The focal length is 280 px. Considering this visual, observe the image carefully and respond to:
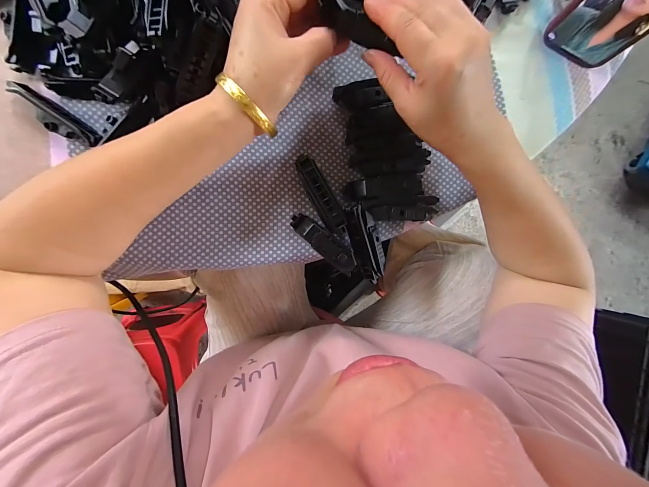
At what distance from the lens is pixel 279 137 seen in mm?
271

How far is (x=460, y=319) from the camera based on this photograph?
1.115ft

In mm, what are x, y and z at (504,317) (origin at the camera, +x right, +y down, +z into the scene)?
(171, 71, 265)

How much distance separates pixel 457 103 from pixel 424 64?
3.5 centimetres

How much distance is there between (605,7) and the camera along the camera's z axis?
0.868 ft

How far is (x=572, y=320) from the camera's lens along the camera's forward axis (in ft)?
0.829

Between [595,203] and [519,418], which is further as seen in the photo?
[595,203]

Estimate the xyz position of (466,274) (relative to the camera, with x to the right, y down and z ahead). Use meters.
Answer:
(0.171, 0.038, 0.337)

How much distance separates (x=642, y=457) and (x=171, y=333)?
1582 mm

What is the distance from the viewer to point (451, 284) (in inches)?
13.62

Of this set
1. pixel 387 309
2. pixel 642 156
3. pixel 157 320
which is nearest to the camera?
pixel 387 309

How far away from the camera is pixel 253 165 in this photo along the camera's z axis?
0.883 ft

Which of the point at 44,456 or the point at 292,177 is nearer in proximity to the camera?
the point at 44,456

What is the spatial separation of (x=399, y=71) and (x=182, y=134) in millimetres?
167

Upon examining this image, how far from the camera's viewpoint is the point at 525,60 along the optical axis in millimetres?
302

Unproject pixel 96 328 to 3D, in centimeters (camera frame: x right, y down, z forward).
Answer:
(-16.0, 6.0, 19.5)

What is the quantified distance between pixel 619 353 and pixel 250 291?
1428mm

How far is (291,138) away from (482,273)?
264 mm

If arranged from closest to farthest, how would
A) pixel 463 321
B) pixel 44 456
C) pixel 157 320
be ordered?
pixel 44 456
pixel 463 321
pixel 157 320

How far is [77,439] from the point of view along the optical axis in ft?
0.511

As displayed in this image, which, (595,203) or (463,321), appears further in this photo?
(595,203)

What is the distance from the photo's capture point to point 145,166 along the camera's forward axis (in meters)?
0.199

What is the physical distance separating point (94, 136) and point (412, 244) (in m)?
0.503
